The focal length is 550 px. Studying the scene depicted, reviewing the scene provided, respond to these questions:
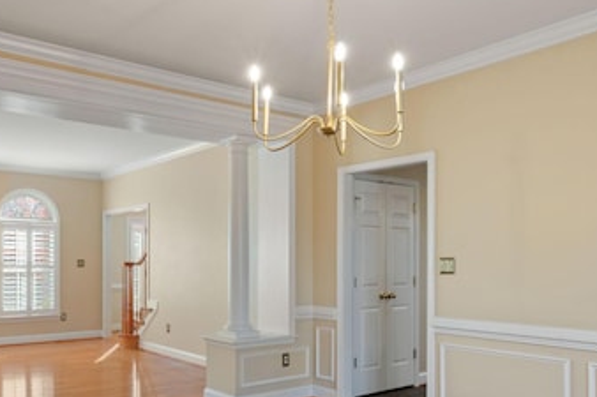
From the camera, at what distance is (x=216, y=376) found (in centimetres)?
481

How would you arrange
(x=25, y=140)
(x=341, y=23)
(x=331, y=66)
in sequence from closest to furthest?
(x=331, y=66) < (x=341, y=23) < (x=25, y=140)

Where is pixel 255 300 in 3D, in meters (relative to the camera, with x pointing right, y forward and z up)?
(-0.45, 5.54, -1.05)

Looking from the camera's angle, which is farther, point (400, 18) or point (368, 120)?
point (368, 120)

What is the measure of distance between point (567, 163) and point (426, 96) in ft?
3.90

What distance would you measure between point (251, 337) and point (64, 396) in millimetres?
1916

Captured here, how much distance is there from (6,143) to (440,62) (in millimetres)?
5112

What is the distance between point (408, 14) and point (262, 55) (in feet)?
3.31

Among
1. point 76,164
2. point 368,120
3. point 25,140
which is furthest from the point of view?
point 76,164

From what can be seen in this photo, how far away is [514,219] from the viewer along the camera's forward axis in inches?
161

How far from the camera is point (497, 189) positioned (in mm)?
4202

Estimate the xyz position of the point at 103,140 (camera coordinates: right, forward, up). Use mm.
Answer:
(-2395, 6577, 715)

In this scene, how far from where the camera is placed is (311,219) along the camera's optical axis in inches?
210

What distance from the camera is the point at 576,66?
3.94m

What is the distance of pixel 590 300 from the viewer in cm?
370

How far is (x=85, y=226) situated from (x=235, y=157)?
15.6 feet

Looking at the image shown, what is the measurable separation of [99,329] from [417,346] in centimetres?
536

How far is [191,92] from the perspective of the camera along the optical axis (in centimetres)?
454

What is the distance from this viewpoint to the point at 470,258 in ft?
14.1

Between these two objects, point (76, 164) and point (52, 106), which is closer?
point (52, 106)

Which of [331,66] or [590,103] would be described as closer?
[331,66]

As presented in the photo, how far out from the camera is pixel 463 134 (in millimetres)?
4427

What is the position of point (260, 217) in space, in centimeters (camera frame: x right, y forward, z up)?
(-39, 548, -20)
